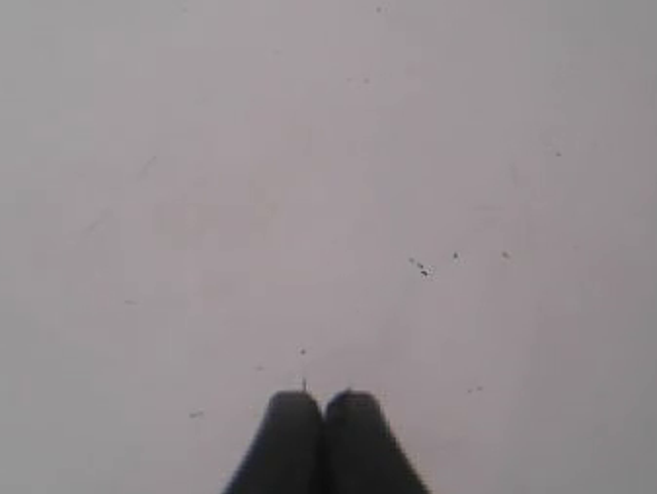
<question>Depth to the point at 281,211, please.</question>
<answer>~34.6 cm</answer>
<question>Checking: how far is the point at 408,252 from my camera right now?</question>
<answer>~34.7 cm</answer>
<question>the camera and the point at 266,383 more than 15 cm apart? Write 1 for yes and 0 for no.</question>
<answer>1</answer>
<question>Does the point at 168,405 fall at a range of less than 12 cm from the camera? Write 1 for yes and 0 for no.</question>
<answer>0</answer>
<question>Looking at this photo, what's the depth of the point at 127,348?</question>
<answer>~29.5 cm</answer>
